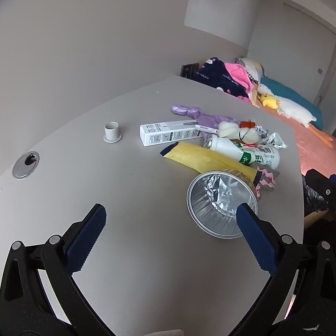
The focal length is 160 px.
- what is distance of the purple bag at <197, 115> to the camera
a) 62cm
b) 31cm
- b
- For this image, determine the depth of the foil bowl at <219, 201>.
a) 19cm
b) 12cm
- a
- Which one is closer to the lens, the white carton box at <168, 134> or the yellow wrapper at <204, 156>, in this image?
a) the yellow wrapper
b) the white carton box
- a
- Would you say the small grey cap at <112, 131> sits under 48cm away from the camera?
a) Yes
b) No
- a
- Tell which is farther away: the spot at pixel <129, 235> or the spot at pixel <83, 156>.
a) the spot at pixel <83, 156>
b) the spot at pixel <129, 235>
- a
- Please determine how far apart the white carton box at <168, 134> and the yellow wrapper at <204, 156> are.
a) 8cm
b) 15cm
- a
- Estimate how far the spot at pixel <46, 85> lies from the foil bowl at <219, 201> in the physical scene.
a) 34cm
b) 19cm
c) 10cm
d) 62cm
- a
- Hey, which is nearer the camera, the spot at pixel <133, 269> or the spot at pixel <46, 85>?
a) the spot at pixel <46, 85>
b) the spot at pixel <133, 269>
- b
